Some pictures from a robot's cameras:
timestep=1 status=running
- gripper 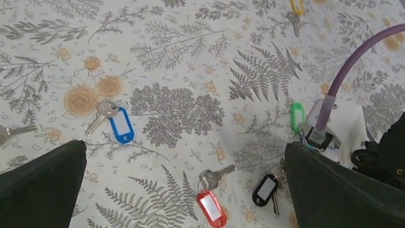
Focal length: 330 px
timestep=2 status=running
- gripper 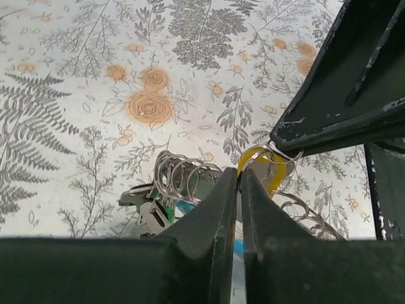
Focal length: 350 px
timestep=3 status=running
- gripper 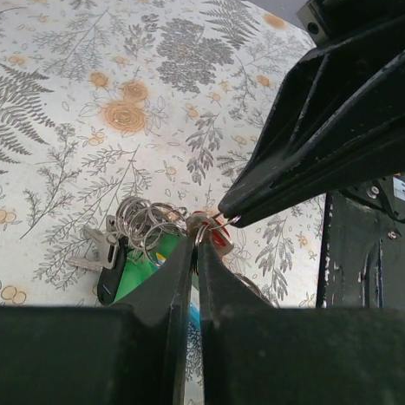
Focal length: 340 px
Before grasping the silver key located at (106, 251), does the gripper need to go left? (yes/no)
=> yes
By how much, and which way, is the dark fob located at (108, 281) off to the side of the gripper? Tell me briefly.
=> Probably 6.2 cm left.
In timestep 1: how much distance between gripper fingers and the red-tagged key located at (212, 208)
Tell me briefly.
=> Estimated at 27.6 cm.
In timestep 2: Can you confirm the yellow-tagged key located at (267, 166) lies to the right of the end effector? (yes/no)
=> yes
